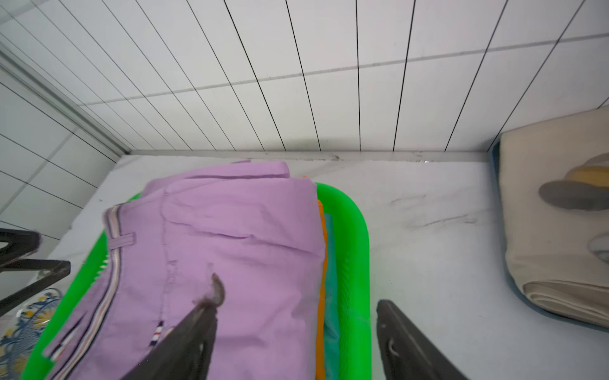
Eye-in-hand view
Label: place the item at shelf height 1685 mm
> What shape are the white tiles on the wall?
Rectangular
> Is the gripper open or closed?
It is open
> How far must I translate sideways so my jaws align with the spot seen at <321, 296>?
right by 2.0 cm
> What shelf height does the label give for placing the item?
1685 mm
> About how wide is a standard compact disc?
About 12 centimetres
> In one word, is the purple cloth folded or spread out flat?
Folded
